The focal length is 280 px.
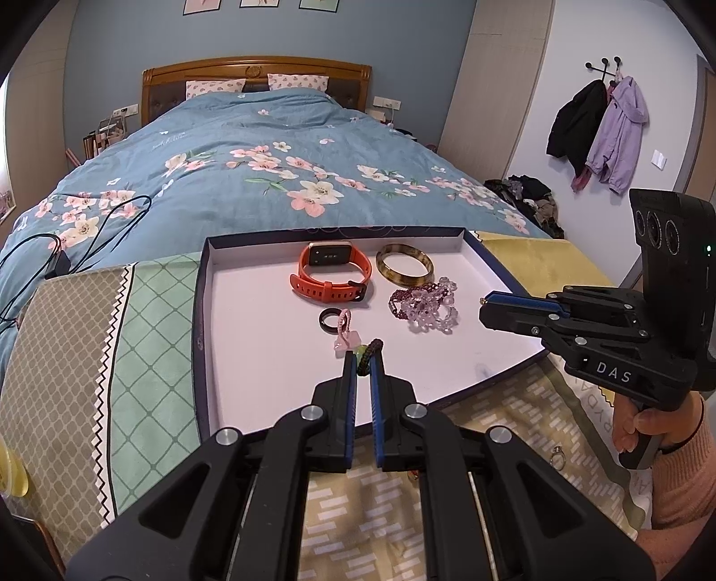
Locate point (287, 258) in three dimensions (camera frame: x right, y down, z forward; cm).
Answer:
(-7.1, -2.9, 26.1)

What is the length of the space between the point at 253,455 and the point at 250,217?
0.419m

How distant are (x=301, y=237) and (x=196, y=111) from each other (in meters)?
1.598

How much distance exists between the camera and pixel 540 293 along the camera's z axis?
1.031 feet

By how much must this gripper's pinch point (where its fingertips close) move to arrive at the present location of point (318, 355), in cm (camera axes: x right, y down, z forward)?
(-3.0, 1.4, 6.2)

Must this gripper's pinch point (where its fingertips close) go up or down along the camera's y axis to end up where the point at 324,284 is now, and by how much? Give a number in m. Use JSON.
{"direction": "up", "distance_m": 0.038}

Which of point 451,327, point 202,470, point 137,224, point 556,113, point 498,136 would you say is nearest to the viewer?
point 202,470

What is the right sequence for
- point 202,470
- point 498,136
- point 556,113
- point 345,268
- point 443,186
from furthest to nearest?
point 498,136, point 556,113, point 443,186, point 345,268, point 202,470

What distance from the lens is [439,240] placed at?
1.068 ft

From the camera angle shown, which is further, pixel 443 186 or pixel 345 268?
pixel 443 186

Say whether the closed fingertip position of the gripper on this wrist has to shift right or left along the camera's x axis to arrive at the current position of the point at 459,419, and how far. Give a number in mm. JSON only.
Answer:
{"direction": "right", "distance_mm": 71}

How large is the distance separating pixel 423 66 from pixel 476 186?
71.36 inches

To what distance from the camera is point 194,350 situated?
140 millimetres

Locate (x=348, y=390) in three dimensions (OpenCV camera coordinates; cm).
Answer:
(-0.4, 3.6, 9.3)

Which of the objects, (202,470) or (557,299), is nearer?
(202,470)

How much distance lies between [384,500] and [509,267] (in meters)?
0.329

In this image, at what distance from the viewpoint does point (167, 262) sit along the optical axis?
0.737 ft

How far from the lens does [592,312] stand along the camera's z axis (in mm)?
137

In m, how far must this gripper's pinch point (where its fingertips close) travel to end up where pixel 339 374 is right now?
0.061

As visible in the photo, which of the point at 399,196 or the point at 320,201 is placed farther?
the point at 399,196

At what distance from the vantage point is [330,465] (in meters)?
0.067

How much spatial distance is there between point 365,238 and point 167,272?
8.12 inches

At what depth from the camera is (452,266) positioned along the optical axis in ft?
1.031

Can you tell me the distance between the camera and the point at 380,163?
90.4 cm

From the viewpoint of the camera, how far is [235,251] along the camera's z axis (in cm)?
23.8

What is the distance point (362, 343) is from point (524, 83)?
228.2 cm

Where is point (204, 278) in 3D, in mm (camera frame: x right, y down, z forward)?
(-127, -8, 197)
